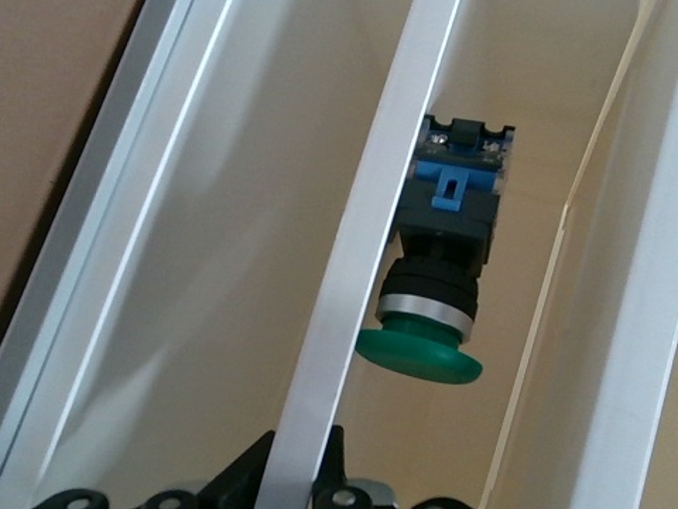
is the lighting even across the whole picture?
no, there are soft shadows and brighter patches on the pale surfaces.
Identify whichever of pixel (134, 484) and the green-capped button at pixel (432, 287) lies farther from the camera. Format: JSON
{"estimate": "pixel (134, 484)"}
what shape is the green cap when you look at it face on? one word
round
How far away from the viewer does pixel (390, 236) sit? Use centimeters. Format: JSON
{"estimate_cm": 15.5}
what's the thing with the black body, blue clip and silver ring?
it's a push button switch with a mushroom-style head.
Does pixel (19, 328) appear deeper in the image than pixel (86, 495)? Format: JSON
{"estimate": true}
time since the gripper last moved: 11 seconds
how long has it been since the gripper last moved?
11 seconds
